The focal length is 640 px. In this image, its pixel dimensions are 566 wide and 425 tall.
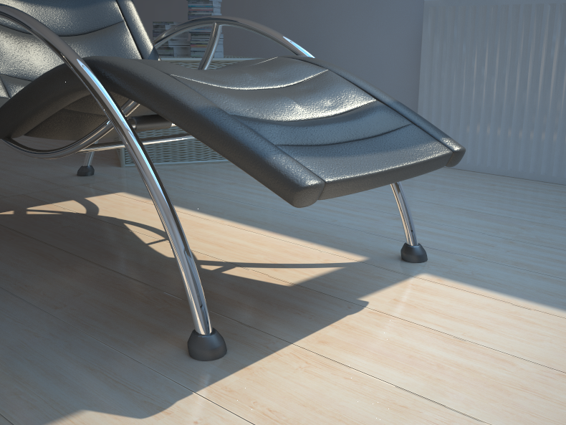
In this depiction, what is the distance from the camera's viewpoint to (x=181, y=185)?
8.86 ft

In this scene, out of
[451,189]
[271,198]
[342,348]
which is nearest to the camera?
[342,348]

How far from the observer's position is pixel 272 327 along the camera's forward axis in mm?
1354

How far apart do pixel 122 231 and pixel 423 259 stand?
95 cm

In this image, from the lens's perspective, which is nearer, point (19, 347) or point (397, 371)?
point (397, 371)

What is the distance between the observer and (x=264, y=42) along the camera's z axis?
3.98 metres

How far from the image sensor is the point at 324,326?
136 cm

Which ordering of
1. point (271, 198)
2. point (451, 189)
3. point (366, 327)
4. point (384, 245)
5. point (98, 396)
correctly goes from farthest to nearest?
point (451, 189) → point (271, 198) → point (384, 245) → point (366, 327) → point (98, 396)

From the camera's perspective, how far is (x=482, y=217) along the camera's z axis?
7.28 feet

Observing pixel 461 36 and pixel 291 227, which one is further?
pixel 461 36

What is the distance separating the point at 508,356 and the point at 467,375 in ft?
0.41

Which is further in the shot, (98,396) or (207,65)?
(207,65)

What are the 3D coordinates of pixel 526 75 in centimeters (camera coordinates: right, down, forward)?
(108, -61, 278)

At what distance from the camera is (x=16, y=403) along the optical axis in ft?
3.53

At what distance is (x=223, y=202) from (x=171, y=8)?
258cm

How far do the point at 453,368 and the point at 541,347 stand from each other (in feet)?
0.71

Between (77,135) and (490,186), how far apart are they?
1.71 metres

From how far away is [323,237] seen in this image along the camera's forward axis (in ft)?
6.51

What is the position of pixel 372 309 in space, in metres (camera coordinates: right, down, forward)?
(0.21, 0.22, 1.44)

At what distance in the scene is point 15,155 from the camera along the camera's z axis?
341 cm

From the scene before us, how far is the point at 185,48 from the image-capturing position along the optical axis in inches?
133

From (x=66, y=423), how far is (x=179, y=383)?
0.65ft

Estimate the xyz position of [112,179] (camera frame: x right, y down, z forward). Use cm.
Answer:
(-74, -14, 282)
